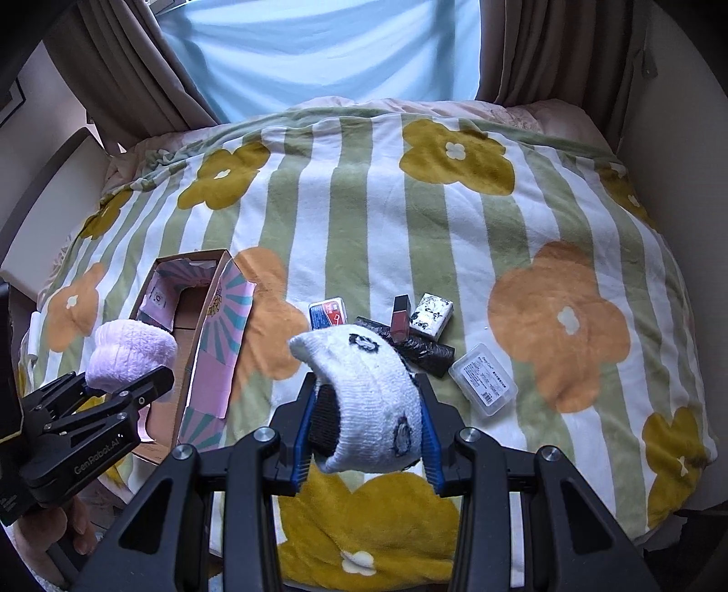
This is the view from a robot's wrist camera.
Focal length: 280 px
Report the point-to-point distance between the surface at (257, 216) and the surface at (232, 104). A rough figure will do. Reply in plain English.
The Euclidean distance from the surface at (257, 216) to the surface at (232, 104) measures 77 cm.

Judge whether the surface at (422, 262) lies more than 86 cm away from the camera. Reply YES or NO.
NO

How far away does the surface at (304, 346) sit from the point where this was shot? A rough figure will do. Reply in plain English.
Relative to the camera, the surface at (304, 346) sits at a depth of 11 cm.

